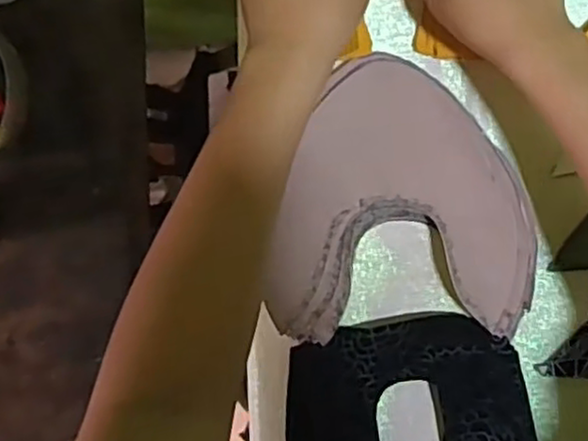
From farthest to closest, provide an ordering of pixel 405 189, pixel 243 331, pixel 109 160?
pixel 109 160
pixel 405 189
pixel 243 331

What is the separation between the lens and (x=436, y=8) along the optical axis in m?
0.409

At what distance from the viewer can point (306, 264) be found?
45.3 cm

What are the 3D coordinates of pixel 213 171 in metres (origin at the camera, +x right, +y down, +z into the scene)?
(-0.039, -0.025, 0.366)

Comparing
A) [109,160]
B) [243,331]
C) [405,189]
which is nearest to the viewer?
[243,331]

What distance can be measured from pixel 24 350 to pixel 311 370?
0.213 m

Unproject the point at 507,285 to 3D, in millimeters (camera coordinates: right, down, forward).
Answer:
(138, 42, 439)

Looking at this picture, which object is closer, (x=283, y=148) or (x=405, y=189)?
(x=283, y=148)

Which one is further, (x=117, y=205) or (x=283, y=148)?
(x=117, y=205)

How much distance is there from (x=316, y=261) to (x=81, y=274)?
176 millimetres

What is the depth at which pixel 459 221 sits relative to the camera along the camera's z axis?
1.446 feet

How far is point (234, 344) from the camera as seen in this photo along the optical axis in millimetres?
369

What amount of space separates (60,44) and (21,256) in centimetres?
15.1

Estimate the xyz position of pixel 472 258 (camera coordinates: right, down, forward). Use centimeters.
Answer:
(11.6, 2.4, 44.1)

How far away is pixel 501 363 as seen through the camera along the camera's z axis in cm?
45.1

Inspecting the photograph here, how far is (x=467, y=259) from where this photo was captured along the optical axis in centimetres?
44.2

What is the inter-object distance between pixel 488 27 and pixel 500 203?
0.377 ft

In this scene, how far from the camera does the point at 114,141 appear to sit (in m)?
0.515

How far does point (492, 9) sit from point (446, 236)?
145 millimetres

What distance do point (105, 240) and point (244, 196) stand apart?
0.191m

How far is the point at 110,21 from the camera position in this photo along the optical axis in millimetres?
505

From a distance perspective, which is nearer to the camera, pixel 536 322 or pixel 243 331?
pixel 243 331

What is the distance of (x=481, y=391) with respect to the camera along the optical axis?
454 mm
